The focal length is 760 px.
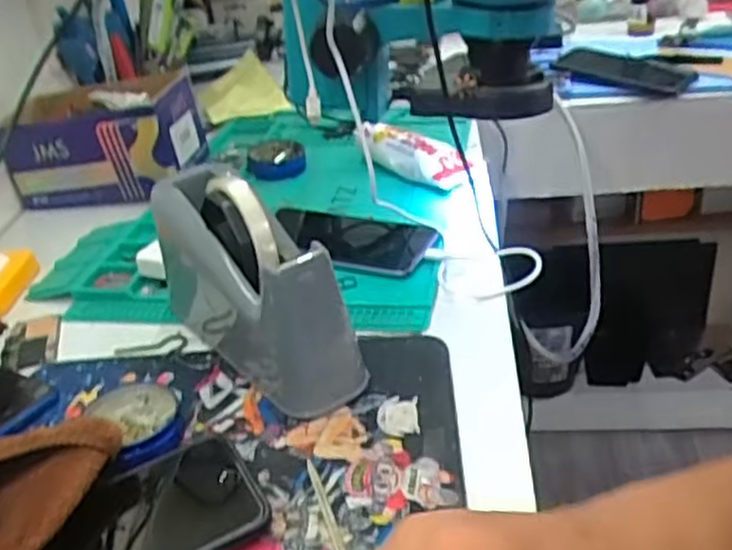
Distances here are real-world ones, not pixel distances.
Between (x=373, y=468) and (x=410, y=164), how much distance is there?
40.5 centimetres

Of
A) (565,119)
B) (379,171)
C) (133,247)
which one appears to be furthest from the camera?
(565,119)

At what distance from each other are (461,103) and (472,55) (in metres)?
0.05

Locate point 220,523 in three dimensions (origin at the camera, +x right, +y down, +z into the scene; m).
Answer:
(-0.100, 0.172, 0.525)

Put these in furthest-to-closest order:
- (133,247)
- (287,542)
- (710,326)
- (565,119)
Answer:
(710,326) → (565,119) → (133,247) → (287,542)

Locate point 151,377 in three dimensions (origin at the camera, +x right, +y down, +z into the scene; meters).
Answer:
(-0.150, 0.072, 0.533)

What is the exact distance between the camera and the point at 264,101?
1.02 meters

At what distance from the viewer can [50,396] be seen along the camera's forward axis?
52.0 centimetres

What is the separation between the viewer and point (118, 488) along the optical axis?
0.43m

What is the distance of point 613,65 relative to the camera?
3.494 feet

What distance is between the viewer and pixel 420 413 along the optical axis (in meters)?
0.47

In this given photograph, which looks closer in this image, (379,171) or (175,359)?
(175,359)

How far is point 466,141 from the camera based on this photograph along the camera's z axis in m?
0.83

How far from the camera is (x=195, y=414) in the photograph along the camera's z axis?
49.2 cm

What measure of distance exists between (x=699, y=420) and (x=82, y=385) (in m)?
1.22

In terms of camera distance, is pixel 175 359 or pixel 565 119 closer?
pixel 175 359

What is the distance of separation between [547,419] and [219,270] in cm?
107.2

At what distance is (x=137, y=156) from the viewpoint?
0.77 metres

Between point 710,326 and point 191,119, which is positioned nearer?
point 191,119

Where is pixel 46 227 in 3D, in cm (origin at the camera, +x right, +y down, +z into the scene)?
(-35.1, -5.3, 83.7)

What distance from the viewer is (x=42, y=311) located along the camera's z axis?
633 millimetres

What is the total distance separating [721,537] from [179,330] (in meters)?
0.43

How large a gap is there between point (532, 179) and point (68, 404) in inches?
24.18
